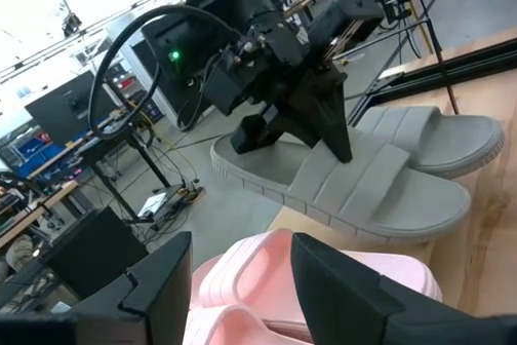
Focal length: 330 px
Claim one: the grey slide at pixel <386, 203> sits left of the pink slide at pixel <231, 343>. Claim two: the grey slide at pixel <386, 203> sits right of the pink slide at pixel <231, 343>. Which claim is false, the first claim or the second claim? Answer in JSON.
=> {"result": "the first claim"}
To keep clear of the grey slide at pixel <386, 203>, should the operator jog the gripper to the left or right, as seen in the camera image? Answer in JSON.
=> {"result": "left"}
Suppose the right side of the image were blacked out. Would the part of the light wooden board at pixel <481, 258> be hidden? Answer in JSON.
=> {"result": "yes"}
